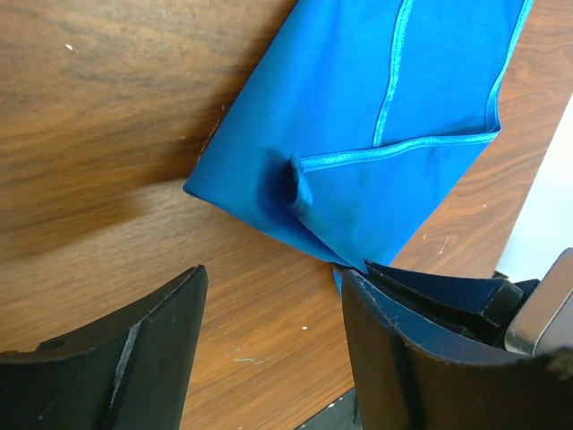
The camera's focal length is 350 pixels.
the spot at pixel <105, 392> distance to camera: 7 cm
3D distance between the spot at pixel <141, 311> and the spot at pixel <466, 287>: 15 cm
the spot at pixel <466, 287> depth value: 17 cm
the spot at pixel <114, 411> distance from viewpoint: 7 cm
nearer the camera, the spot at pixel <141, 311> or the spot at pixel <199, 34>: the spot at pixel <141, 311>
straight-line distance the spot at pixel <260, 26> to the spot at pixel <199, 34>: 3 cm
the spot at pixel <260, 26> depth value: 17 cm
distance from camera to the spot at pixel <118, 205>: 16 cm
